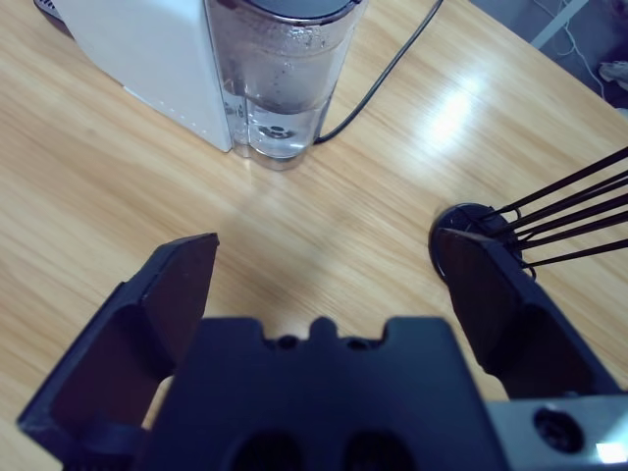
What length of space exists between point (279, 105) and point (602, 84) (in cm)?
221.6

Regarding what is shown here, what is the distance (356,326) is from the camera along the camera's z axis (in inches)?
11.34

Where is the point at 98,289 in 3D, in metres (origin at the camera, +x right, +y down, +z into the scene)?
(-0.194, 0.035, 0.252)

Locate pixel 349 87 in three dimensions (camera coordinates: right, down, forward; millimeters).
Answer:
(34, -194, 350)

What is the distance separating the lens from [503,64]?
409 mm

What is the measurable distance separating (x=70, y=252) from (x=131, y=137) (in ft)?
0.403

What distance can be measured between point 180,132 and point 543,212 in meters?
0.357

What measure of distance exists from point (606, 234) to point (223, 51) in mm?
494

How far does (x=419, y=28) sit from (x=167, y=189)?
0.380 meters

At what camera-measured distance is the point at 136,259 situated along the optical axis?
26.3 centimetres

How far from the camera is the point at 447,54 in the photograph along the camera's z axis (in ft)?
1.287

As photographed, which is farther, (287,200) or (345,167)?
(345,167)

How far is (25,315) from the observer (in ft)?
0.776

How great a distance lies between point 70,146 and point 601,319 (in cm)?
61.4

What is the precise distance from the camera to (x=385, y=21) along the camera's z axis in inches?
15.12

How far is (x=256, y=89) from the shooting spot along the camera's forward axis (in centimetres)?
20.3

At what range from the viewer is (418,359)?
5.0 centimetres

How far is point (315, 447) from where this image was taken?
0.128ft

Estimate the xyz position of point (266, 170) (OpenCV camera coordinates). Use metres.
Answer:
(-0.058, -0.084, 0.307)

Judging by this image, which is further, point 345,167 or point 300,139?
point 345,167

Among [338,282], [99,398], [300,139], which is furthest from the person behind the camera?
[338,282]

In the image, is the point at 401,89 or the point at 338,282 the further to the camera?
the point at 401,89

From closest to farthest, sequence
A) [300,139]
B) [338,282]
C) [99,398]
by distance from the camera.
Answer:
[99,398] → [300,139] → [338,282]
